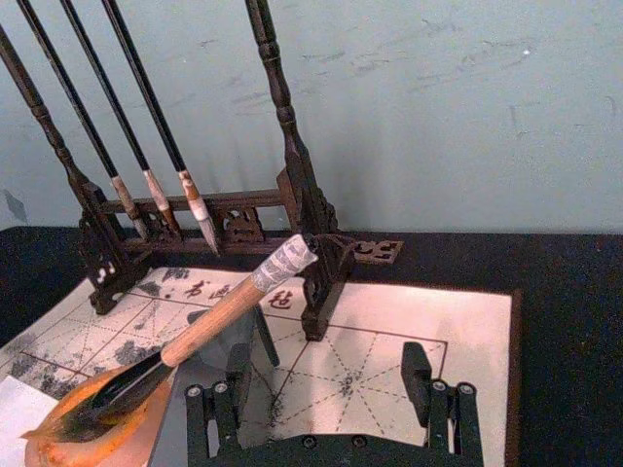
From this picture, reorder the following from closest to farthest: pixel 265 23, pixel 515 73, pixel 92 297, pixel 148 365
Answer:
pixel 148 365
pixel 265 23
pixel 515 73
pixel 92 297

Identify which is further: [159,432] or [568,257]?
[568,257]

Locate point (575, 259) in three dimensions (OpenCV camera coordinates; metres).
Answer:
(0.210, 0.020, 0.299)

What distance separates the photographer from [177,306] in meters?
0.39

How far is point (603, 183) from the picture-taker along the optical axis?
30.3 centimetres

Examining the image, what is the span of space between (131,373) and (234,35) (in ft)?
1.01

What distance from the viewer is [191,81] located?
1.358 feet

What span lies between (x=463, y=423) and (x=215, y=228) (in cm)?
26.6

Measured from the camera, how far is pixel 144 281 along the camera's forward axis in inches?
17.54

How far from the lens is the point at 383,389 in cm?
24.5

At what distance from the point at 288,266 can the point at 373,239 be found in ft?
0.85

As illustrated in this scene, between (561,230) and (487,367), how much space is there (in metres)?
0.17

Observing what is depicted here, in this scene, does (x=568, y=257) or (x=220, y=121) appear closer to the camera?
(x=568, y=257)

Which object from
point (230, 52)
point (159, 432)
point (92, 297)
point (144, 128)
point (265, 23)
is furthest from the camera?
point (144, 128)

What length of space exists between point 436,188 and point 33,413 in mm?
399

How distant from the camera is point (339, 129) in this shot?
37.2 cm

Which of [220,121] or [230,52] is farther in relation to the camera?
[220,121]

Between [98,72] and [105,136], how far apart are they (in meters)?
0.26

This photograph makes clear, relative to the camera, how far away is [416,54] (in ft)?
1.01

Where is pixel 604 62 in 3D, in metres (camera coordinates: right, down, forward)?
(0.204, -0.118, 0.262)

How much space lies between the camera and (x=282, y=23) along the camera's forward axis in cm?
33.8

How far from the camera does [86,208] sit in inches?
15.33

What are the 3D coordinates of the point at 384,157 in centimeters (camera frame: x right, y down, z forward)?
(7.3, -7.4, 36.8)
